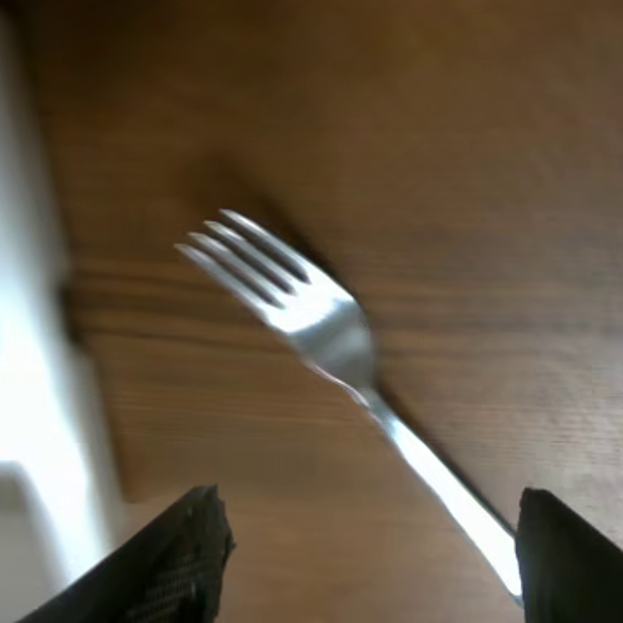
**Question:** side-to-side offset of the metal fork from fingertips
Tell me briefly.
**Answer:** Looks like 2.4 centimetres to the left.

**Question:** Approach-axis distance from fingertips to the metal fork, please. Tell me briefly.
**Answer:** About 8.8 centimetres.

